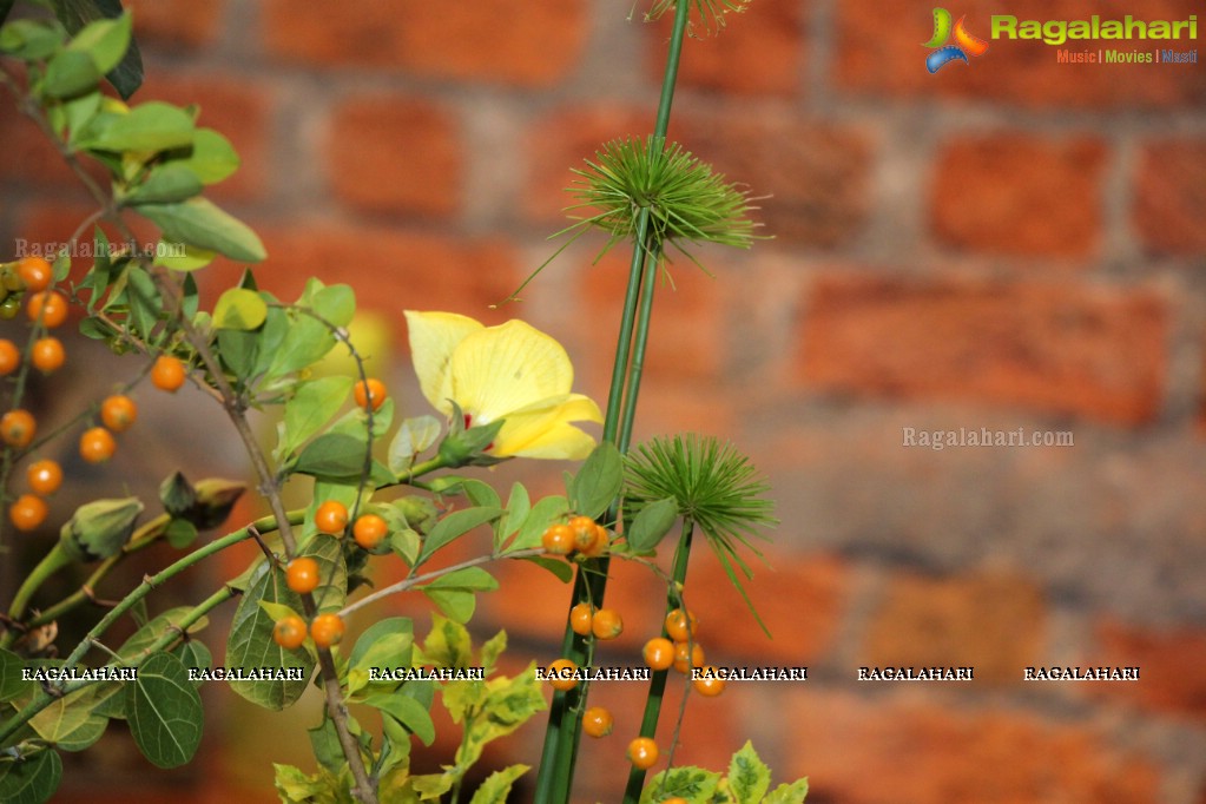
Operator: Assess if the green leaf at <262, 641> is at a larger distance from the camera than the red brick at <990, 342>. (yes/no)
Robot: No.
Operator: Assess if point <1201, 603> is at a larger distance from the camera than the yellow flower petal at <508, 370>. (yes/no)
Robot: Yes.
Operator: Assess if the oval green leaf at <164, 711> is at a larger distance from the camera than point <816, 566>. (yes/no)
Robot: No.
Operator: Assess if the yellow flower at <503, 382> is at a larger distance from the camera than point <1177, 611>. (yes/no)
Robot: No.
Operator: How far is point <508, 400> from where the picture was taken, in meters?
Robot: 0.521 meters.
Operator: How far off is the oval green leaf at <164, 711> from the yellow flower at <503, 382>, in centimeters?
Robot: 14.3 centimeters.
